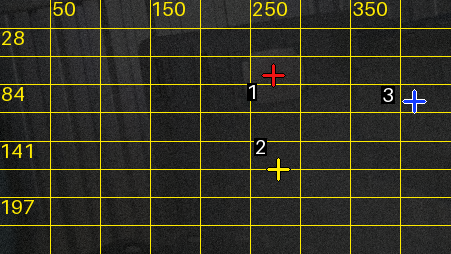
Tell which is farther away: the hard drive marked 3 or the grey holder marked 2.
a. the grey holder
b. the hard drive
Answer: a. the grey holder
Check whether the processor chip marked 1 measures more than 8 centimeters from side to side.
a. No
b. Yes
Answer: a. No
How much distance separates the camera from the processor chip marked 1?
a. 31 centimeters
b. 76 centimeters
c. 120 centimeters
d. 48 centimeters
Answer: a. 31 centimeters
